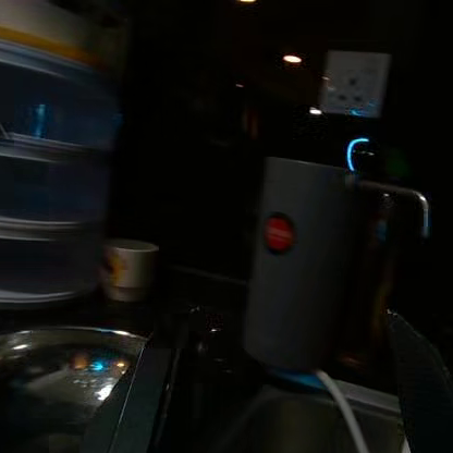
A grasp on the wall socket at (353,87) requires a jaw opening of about 8.1 cm.
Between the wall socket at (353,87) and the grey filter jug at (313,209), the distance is 21.3 cm.
